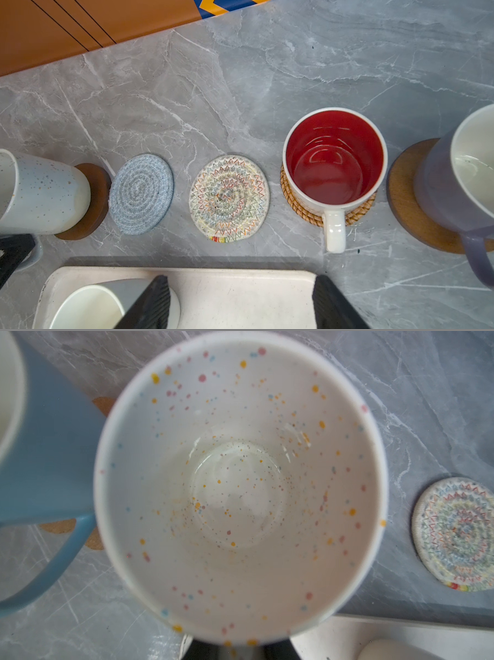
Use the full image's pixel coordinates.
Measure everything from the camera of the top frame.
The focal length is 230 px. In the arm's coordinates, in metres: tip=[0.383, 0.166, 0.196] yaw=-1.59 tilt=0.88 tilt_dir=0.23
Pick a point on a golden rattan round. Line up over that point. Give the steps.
Golden rattan round: at (306, 217)
Going straight down, the gripper lands at: (288, 264)
Error right in the picture ≈ 0.024 m
Error up in the picture ≈ 0.046 m
Picture right, in the arm's axes = (cos(yaw), sin(yaw)) = (cos(-1.59), sin(-1.59)) = (-0.019, -1.000)
Picture up, in the arm's axes = (-sin(yaw), cos(yaw)) = (1.000, -0.019)
Move = error right × picture right + error up × picture up = 0.024 × (-0.019, -1.000) + 0.046 × (1.000, -0.019) = (0.046, -0.025) m
Target = tip + move = (0.383, 0.166) + (0.046, -0.025) = (0.429, 0.141) m
Length of the move = √(0.046² + (-0.025)²) = 0.052 m
Lined up before moving (within 0.02 m)? 0.052 ≥ 0.02, so no
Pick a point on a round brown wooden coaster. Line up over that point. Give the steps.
Round brown wooden coaster: at (96, 201)
Going straight down, the gripper lands at: (288, 264)
Error right in the picture ≈ -0.272 m
Error up in the picture ≈ 0.078 m
Picture right, in the arm's axes = (cos(yaw), sin(yaw)) = (cos(-1.59), sin(-1.59)) = (-0.019, -1.000)
Picture up, in the arm's axes = (-sin(yaw), cos(yaw)) = (1.000, -0.019)
Move = error right × picture right + error up × picture up = -0.272 × (-0.019, -1.000) + 0.078 × (1.000, -0.019) = (0.083, 0.271) m
Target = tip + move = (0.383, 0.166) + (0.083, 0.271) = (0.466, 0.437) m
Length of the move = √(0.083² + 0.271²) = 0.283 m
Lined up before moving (within 0.02 m)? 0.283 ≥ 0.02, so no
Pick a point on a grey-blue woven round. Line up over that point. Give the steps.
Grey-blue woven round: at (141, 194)
Going straight down, the gripper lands at: (288, 264)
Error right in the picture ≈ -0.200 m
Error up in the picture ≈ 0.083 m
Picture right, in the arm's axes = (cos(yaw), sin(yaw)) = (cos(-1.59), sin(-1.59)) = (-0.019, -1.000)
Picture up, in the arm's axes = (-sin(yaw), cos(yaw)) = (1.000, -0.019)
Move = error right × picture right + error up × picture up = -0.200 × (-0.019, -1.000) + 0.083 × (1.000, -0.019) = (0.087, 0.198) m
Target = tip + move = (0.383, 0.166) + (0.087, 0.198) = (0.470, 0.364) m
Length of the move = √(0.087² + 0.198²) = 0.216 m
Lined up before moving (within 0.02 m)? 0.216 ≥ 0.02, so no
